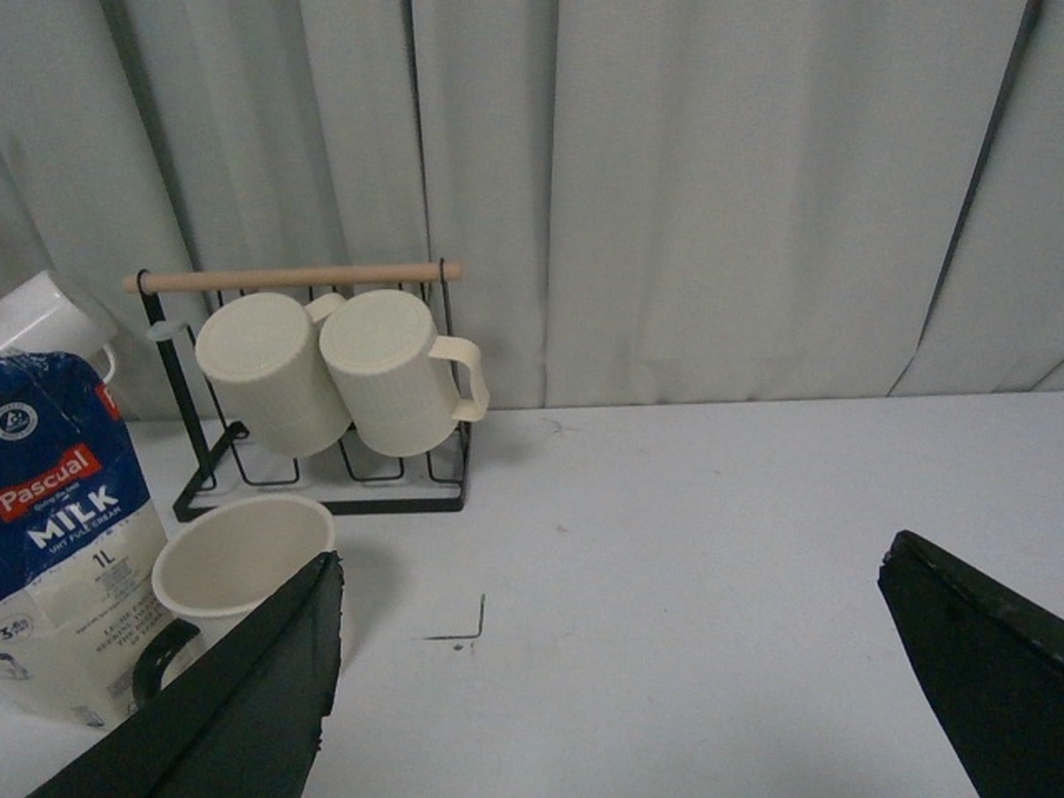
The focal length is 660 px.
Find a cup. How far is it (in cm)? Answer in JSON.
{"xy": [386, 353], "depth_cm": 41.3}
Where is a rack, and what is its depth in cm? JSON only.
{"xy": [356, 481], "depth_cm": 53.4}
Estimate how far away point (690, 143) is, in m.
0.487
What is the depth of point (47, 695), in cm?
32.7
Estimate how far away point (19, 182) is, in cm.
48.6
